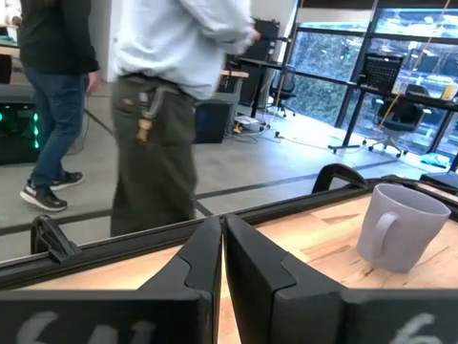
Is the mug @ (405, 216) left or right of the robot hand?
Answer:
Right
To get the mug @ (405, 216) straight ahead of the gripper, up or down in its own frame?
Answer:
Down
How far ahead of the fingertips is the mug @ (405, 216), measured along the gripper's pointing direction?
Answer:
0.257 meters
